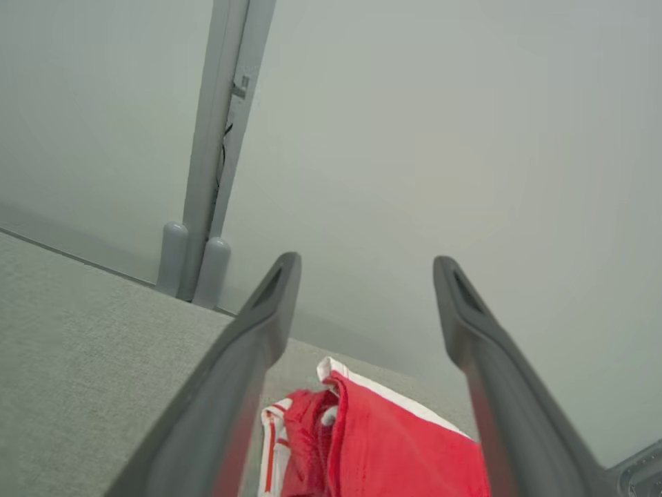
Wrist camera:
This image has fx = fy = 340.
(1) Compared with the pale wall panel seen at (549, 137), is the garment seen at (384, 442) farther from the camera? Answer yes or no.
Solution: No
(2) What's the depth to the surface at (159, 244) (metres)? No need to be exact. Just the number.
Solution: 0.61
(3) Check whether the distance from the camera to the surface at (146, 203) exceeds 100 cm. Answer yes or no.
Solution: No
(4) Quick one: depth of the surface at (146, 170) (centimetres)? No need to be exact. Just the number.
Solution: 53
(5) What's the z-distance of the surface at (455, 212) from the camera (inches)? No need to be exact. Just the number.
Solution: 19
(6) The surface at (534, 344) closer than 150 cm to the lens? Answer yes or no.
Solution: Yes
